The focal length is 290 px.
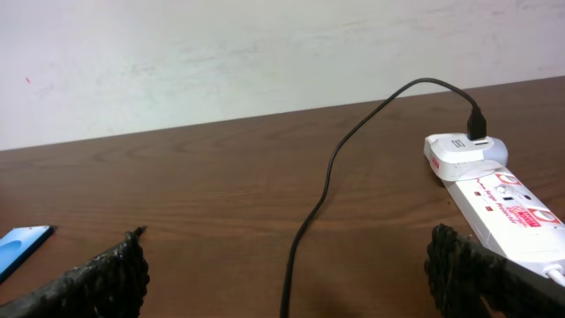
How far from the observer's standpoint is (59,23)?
582 mm

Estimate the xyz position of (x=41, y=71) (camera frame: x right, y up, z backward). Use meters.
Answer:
(-0.542, 0.194, -0.644)

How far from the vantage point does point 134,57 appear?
0.60m

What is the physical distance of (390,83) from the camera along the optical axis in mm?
576

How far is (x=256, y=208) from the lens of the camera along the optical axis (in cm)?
37.7

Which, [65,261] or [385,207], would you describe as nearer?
[385,207]

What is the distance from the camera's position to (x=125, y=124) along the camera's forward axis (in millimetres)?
694

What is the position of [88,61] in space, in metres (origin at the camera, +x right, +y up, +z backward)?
(-0.417, 0.210, -0.619)

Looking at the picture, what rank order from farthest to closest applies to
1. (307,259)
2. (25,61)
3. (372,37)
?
(25,61)
(372,37)
(307,259)

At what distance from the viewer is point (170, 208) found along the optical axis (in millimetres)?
413

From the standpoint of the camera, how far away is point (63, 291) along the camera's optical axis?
6.5 cm

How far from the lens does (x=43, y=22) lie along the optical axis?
1.921ft

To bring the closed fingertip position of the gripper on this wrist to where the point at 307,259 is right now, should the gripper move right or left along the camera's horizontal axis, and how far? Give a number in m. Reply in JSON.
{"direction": "right", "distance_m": 0.029}

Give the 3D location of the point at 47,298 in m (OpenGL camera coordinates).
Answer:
(-0.051, -0.031, -0.062)

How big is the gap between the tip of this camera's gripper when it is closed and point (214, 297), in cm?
21.9

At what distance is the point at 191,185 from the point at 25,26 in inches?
20.58

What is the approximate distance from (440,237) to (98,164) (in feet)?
2.16

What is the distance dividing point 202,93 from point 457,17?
513mm

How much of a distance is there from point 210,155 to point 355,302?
1.192ft

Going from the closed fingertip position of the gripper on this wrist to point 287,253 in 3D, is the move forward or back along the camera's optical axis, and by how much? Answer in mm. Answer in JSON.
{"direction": "forward", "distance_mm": 211}

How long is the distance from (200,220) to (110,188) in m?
0.23

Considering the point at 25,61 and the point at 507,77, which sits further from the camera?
the point at 25,61

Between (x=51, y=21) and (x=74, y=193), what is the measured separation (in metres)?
0.37

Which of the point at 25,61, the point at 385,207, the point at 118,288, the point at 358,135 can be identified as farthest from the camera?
the point at 25,61

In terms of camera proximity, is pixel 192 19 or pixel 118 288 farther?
pixel 192 19

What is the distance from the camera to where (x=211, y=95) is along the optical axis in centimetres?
63.0

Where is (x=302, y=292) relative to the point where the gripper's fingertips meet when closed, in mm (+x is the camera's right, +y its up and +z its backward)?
(21, -90, -169)
